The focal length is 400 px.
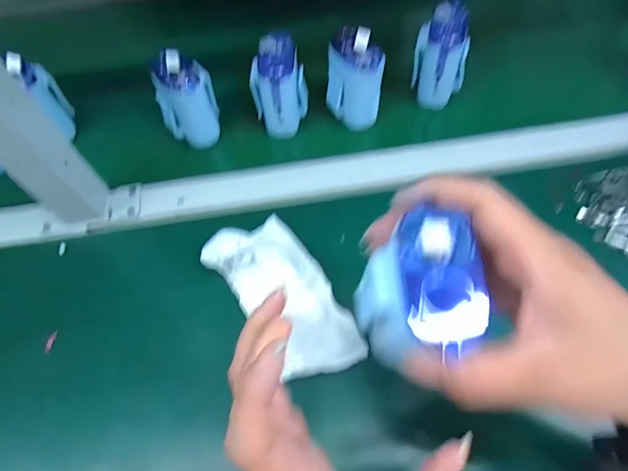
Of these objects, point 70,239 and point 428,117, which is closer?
point 70,239

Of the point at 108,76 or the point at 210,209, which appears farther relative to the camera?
the point at 108,76

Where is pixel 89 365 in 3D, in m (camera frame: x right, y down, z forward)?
(-0.188, 0.110, 0.335)

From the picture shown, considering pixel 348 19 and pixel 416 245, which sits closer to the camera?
pixel 416 245

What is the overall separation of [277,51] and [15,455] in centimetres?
40.9

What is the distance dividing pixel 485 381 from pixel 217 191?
334 mm

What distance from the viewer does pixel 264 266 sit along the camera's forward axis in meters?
0.339

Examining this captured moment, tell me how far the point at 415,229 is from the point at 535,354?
7.2 cm

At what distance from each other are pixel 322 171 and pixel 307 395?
1.069ft

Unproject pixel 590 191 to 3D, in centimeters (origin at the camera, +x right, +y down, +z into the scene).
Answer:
(26.8, -4.3, 38.5)

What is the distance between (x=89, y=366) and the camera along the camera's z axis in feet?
1.096

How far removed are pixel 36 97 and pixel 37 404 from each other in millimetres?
308

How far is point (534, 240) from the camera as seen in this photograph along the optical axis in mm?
170

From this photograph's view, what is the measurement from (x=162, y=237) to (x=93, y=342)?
0.121 m

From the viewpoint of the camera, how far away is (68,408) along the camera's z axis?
1.031 feet

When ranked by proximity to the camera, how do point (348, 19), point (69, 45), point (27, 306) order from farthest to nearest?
point (348, 19)
point (69, 45)
point (27, 306)

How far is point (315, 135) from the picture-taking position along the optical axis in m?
0.482

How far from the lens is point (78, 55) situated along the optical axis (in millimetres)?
584

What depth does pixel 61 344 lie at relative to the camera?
0.340m

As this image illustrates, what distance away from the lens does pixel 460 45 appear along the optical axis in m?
0.410

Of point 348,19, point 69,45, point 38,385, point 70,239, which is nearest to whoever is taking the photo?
point 38,385

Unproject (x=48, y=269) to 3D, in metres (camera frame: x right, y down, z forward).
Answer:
(-0.255, 0.033, 0.381)

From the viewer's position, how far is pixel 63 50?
56.8 cm
